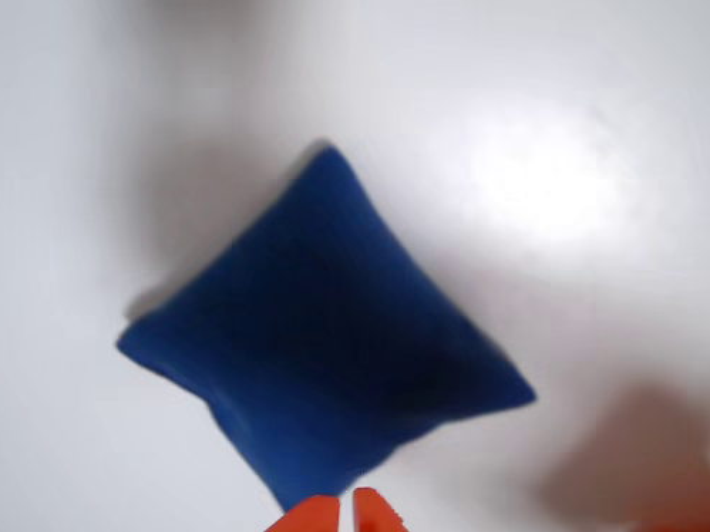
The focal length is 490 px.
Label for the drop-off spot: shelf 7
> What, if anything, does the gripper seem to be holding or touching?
The gripper tips overlap the bottom corner of the dark blue cushion-like item in view, but it isn't clear whether they are touching it.
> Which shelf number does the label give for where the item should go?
The label says it should go on shelf 7.
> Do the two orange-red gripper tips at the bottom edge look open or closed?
Nearly closed
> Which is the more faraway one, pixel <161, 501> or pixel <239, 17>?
pixel <161, 501>
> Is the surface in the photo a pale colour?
Yes, the surface is pale.
